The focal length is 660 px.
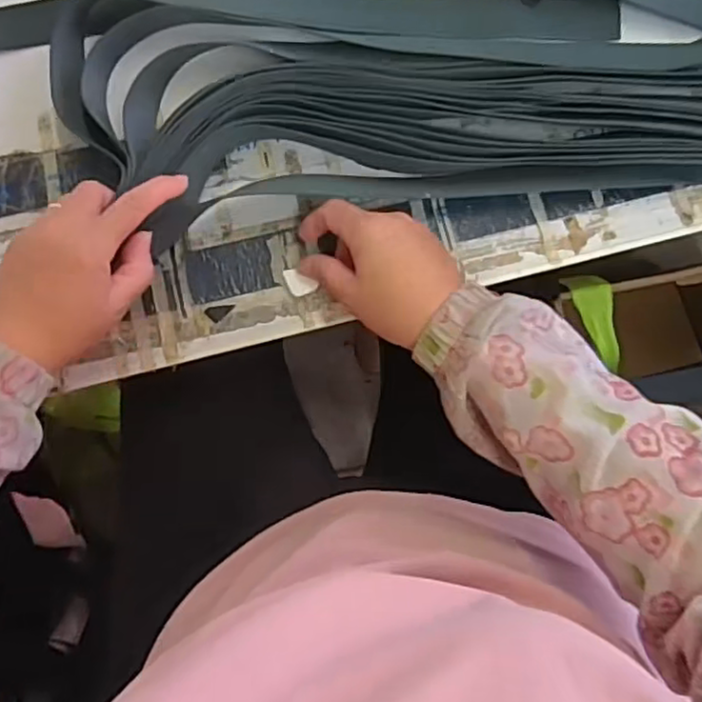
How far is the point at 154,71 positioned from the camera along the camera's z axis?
1.448ft

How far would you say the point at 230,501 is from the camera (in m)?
0.60

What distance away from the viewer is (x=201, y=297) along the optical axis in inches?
18.44

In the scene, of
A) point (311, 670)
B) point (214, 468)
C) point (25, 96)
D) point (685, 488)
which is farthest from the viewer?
point (214, 468)

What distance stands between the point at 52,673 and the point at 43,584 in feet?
0.28

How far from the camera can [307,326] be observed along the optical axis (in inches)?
18.80

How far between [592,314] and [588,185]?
514 mm

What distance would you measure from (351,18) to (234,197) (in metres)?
0.17

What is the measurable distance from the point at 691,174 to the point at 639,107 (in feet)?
0.21

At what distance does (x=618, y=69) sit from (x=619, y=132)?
0.05 m

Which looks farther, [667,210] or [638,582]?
[667,210]

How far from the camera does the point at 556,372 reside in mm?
373

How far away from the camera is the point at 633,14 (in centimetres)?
48.0

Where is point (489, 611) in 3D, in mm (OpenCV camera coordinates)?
(60, 108, 323)

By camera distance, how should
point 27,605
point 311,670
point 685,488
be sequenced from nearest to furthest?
point 311,670 → point 685,488 → point 27,605

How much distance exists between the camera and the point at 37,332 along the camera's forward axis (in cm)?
37.6

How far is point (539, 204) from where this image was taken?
48.6 cm

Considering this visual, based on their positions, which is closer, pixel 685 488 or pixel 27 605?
pixel 685 488

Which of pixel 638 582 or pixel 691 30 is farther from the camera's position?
pixel 691 30

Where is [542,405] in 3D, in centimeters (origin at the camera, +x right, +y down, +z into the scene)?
(10.0, 2.3, 36.7)

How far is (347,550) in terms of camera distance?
1.368 feet

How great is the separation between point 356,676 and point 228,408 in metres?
0.34

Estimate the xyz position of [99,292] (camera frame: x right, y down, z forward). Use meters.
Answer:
(-0.150, -0.038, 0.387)
